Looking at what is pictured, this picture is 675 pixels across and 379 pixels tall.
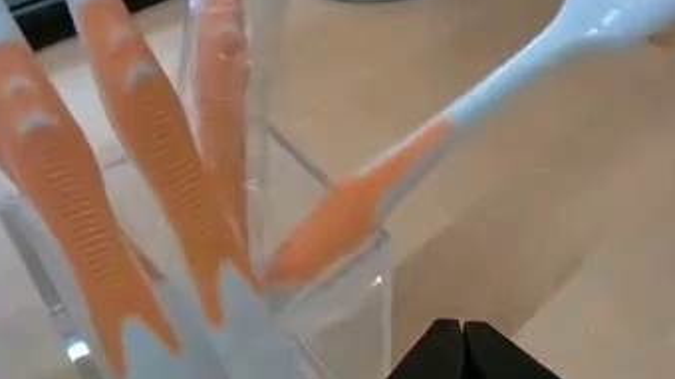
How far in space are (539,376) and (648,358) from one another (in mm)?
136

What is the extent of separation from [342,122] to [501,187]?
0.080 metres

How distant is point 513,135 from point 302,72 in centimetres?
11.1

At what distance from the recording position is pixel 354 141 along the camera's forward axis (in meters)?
0.283

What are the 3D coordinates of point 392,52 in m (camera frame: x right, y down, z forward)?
(0.029, -0.070, 0.338)

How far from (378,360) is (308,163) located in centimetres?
9.3

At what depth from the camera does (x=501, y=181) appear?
0.257 metres

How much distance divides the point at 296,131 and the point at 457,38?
11.3 centimetres

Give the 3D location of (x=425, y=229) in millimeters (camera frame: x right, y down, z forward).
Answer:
(34, 15, 239)

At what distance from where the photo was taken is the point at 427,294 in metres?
0.215

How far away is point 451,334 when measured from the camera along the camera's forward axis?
0.095 m

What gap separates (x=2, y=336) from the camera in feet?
0.703

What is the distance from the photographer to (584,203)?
244mm

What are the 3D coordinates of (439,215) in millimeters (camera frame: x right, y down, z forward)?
(40, 10, 245)

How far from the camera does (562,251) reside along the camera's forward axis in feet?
0.741

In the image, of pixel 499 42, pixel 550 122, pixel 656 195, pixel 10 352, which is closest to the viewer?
pixel 10 352

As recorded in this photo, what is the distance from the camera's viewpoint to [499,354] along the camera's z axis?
8.7cm

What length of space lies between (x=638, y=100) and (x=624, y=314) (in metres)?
0.134

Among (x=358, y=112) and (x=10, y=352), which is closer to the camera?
(x=10, y=352)

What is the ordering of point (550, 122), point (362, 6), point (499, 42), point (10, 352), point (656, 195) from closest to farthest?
point (10, 352) → point (656, 195) → point (550, 122) → point (499, 42) → point (362, 6)

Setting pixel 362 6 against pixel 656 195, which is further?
pixel 362 6

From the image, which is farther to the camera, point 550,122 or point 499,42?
point 499,42

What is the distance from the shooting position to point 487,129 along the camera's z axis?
284 millimetres
